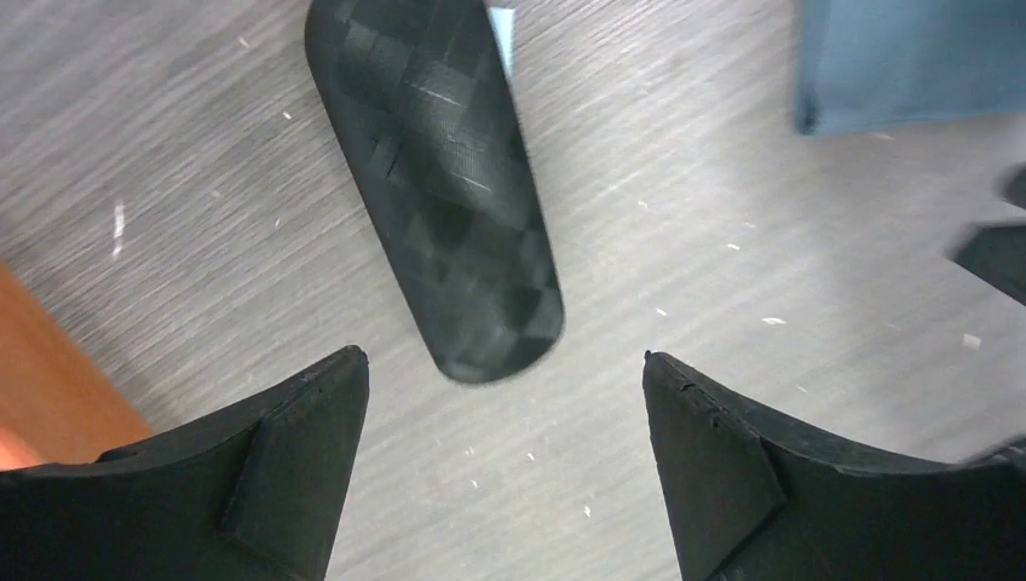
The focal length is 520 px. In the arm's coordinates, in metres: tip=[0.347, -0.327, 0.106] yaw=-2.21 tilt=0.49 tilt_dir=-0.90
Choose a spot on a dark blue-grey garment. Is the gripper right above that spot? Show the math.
Dark blue-grey garment: pixel (910, 61)
Spot straight below the gripper: (486, 287)
Gap right in the picture: about 0.175 m
Gap up in the picture: about 0.080 m
Picture right, in the arm's axes = (cos(yaw), sin(yaw)) = (cos(-2.21), sin(-2.21)) = (-0.597, -0.803)
Picture up, in the arm's axes = (-sin(yaw), cos(yaw)) = (0.803, -0.597)
Move = gap right * picture right + gap up * picture up = 0.175 * (-0.597, -0.803) + 0.080 * (0.803, -0.597) = (-0.040, -0.188) m
New position = tip + move = (0.347, -0.327) + (-0.040, -0.188) = (0.307, -0.515) m
Distance to move = sqrt((-0.040)^2 + (-0.188)^2) = 0.192 m
Lined up (within 0.02 m)? 0.192 >= 0.02, so no
